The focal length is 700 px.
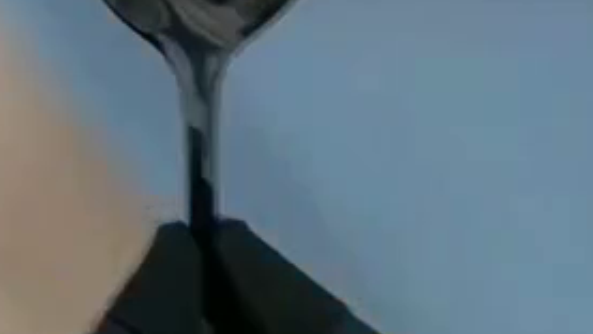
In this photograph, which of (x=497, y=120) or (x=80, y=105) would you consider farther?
(x=497, y=120)

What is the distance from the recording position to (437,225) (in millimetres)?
200

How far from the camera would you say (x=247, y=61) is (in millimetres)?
185

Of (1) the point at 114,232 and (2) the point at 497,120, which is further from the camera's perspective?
(2) the point at 497,120

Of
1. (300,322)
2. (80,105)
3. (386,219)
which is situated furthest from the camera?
(386,219)

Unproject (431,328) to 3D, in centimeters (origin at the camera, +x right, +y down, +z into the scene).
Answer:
(3.5, 4.3, 20.1)

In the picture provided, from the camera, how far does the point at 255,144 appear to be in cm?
18.6

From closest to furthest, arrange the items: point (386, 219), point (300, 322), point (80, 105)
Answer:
1. point (300, 322)
2. point (80, 105)
3. point (386, 219)

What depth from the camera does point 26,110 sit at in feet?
0.565

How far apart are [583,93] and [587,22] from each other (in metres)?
0.019

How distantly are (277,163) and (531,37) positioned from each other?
7.6 centimetres

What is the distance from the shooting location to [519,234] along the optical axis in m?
0.205

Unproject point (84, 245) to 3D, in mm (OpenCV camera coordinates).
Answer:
(-56, 21, 178)

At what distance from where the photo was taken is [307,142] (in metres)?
0.190

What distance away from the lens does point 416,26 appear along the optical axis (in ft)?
0.636

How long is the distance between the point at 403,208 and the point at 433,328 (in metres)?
0.034

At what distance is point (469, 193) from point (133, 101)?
0.093 m

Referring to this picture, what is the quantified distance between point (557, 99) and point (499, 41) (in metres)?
0.022

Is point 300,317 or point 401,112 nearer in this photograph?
point 300,317

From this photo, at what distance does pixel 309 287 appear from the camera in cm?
8.4

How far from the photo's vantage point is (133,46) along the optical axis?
17.7 cm

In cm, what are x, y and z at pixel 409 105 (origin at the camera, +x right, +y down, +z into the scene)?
(2.9, -1.6, 19.5)

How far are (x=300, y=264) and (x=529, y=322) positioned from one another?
0.213 feet
